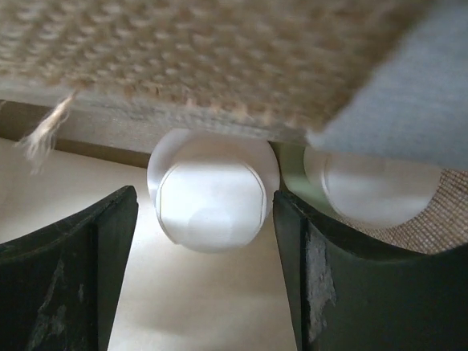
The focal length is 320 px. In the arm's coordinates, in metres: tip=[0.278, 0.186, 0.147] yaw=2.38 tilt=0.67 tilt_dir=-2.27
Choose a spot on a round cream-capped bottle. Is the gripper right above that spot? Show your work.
Round cream-capped bottle: pixel (211, 198)
Spot straight below the gripper: (210, 191)
Error right in the image ≈ 0.002 m
Error up in the image ≈ 0.003 m
Image right, in the arm's axes = (cos(yaw), sin(yaw)) = (cos(2.38), sin(2.38)) = (-0.724, 0.690)
Image up, in the arm's axes = (-sin(yaw), cos(yaw)) = (-0.690, -0.724)
Move = error right × image right + error up × image up = 0.002 × (-0.724, 0.690) + 0.003 × (-0.690, -0.724) = (-0.004, -0.001) m
Goal = tip + move = (0.278, 0.186) + (-0.004, -0.001) = (0.274, 0.185) m
Distance to move = √((-0.004)² + (-0.001)²) = 0.004 m
Lined up (within 0.02 m)? 0.004 < 0.02, so yes
